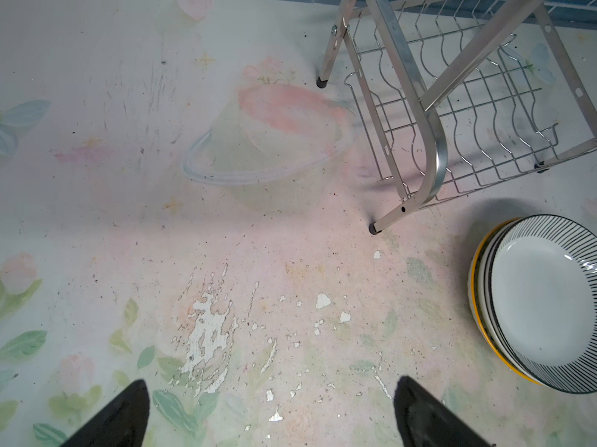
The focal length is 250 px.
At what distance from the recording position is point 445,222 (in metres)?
0.397

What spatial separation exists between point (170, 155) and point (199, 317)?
20.5 centimetres

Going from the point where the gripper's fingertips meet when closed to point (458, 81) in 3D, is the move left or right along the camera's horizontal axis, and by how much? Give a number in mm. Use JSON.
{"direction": "right", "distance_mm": 131}

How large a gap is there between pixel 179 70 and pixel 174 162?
0.133m

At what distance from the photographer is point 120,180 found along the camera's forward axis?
0.307m

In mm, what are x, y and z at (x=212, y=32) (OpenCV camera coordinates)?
(-132, -269, 385)

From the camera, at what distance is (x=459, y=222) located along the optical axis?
40.3 centimetres

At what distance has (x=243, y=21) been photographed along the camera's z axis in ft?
1.318

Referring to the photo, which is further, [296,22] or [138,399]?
[296,22]

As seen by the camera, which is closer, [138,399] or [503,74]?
[138,399]

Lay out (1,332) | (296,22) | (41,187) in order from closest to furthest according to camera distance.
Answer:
(1,332) < (41,187) < (296,22)

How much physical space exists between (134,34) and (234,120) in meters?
0.188

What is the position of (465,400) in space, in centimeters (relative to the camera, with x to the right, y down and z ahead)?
(21.7, 21.9, 34.3)

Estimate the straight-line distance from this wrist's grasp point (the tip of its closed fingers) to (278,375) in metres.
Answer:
0.238

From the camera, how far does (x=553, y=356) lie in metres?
0.358

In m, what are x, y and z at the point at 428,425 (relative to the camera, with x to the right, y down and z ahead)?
(0.039, 0.058, 0.078)

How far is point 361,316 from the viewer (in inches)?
13.27

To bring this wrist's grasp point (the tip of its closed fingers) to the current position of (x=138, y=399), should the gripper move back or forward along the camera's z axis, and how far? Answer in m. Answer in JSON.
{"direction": "back", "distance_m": 0.020}

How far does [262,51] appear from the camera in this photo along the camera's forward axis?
1.300 feet

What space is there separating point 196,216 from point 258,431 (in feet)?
0.838

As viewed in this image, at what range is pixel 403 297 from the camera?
356 mm

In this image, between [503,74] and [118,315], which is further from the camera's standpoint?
[503,74]

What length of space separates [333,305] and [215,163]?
0.240 m

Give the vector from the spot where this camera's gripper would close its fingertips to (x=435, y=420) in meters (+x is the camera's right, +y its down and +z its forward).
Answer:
(0.050, -0.002, -0.016)

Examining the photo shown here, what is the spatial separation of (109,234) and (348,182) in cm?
32.5

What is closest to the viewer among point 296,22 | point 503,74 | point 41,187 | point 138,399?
point 138,399

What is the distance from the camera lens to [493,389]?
1.166 ft
